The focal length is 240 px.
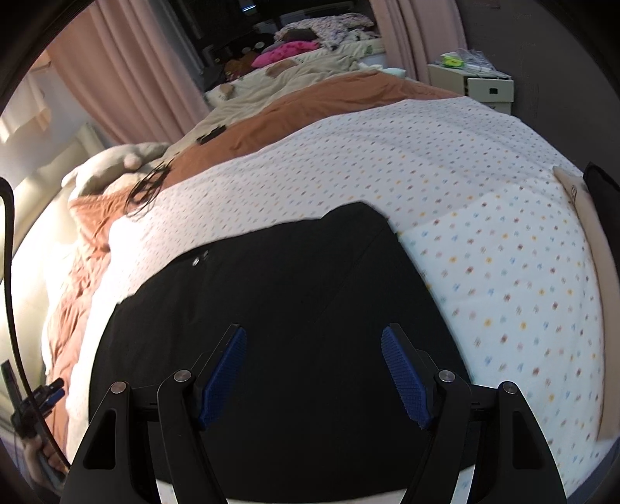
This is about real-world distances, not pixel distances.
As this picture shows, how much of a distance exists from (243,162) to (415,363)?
65.9 centimetres

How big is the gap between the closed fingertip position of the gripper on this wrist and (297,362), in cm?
12.6

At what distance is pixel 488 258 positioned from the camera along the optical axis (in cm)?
23.2

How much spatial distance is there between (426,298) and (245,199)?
0.417m

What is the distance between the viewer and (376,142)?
46.1 centimetres

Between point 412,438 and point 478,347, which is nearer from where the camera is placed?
point 412,438

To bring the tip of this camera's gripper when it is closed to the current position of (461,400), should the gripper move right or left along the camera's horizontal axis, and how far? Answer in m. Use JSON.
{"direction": "right", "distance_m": 0.047}

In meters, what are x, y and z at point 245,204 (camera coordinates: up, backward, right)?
(0.134, -0.485, -0.142)

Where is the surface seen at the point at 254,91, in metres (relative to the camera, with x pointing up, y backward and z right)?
(0.871, -0.930, -0.286)

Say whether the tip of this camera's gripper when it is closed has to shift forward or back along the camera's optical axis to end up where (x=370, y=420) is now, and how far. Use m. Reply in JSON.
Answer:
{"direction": "forward", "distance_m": 0.049}

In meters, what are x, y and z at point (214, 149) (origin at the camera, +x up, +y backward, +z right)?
(0.371, -0.645, -0.306)

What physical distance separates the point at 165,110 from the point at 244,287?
1.520 metres

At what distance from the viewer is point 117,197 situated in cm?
72.4

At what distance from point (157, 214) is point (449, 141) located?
81.9cm

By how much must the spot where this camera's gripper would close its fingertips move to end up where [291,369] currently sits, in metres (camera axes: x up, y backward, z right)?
(-0.071, -0.105, -0.022)

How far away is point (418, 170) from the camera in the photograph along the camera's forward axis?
369 mm

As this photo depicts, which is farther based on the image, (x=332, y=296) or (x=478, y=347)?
(x=332, y=296)

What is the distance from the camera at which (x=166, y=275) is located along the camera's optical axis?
1.364 ft

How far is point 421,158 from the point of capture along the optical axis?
15.10 inches

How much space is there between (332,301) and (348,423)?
0.443 ft

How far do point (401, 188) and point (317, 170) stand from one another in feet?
0.611

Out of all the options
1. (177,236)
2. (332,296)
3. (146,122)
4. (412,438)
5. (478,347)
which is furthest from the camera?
(146,122)

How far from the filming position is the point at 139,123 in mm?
1066

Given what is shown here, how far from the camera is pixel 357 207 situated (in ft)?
1.118

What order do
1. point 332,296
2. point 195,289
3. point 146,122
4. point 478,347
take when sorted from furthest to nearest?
point 146,122, point 195,289, point 332,296, point 478,347

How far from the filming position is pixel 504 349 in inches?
6.75

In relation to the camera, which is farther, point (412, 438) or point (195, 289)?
point (195, 289)
